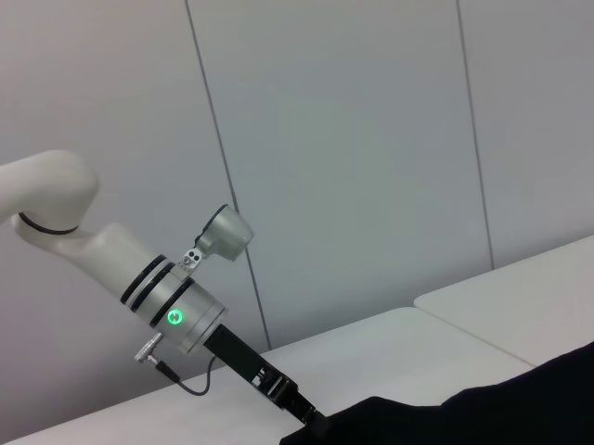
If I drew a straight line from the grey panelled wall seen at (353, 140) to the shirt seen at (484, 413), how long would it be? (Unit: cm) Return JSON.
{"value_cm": 42.5}
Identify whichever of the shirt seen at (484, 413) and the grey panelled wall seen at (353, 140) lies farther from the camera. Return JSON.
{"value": "grey panelled wall"}
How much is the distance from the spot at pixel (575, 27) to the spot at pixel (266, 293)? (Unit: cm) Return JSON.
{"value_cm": 62.0}
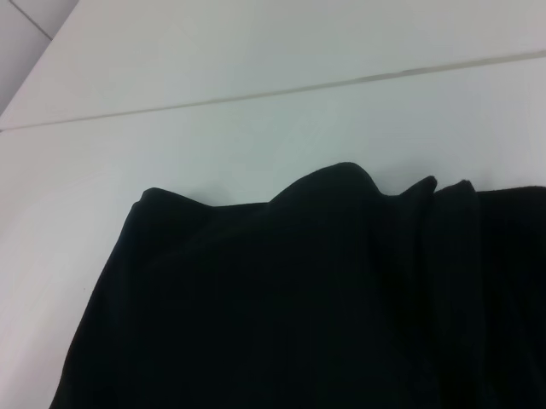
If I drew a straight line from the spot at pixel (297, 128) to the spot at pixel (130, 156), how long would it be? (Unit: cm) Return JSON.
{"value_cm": 17.8}
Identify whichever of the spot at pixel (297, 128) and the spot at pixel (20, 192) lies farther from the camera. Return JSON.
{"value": "spot at pixel (20, 192)"}
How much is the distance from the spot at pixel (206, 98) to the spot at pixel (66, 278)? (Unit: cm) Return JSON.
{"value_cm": 19.0}
